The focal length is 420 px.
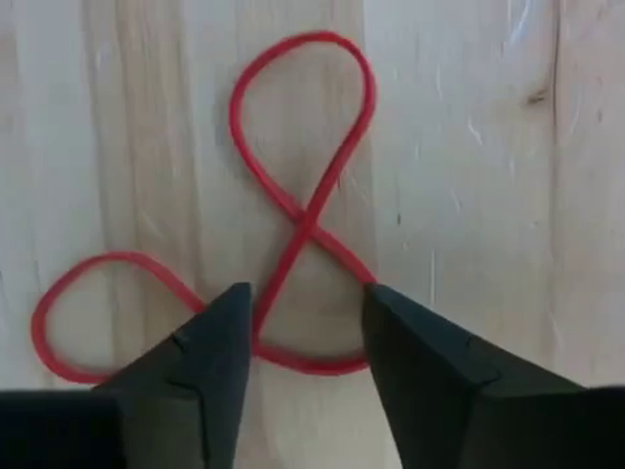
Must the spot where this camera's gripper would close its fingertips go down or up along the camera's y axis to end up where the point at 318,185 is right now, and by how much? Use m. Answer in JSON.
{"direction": "up", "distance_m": 0.030}

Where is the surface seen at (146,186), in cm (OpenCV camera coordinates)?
(-4.1, -1.2, 10.2)

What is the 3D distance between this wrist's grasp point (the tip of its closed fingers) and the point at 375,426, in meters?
0.034

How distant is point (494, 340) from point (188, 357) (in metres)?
0.078

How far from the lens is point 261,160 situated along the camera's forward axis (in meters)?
0.103

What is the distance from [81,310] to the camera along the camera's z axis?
0.343 ft

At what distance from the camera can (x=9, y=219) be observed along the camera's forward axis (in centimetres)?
10.2

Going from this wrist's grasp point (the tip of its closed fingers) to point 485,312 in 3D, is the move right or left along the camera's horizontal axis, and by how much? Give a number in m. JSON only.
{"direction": "right", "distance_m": 0.041}

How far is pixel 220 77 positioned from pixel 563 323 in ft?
0.337

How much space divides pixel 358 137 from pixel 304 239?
28 mm

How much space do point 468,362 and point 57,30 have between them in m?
0.115

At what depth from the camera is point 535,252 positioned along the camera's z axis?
0.351 feet

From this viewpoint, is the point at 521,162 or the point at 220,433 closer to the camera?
the point at 220,433

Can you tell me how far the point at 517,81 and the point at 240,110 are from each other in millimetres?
66

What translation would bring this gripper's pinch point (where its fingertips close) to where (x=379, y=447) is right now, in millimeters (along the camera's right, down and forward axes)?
(16, 37, 1)

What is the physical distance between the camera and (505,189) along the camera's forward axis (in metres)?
0.105

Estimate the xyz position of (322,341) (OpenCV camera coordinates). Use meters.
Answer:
(0.002, 0.027, 0.107)

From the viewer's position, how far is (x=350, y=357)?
0.108 meters

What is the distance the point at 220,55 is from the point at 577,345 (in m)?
0.112

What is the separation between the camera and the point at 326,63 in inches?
3.97

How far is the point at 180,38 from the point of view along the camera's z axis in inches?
3.90

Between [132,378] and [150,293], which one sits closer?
[132,378]

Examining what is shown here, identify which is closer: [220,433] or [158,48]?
[220,433]

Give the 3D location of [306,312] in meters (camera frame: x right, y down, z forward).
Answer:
(-0.002, 0.019, 0.106)

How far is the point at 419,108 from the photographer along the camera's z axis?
103 millimetres
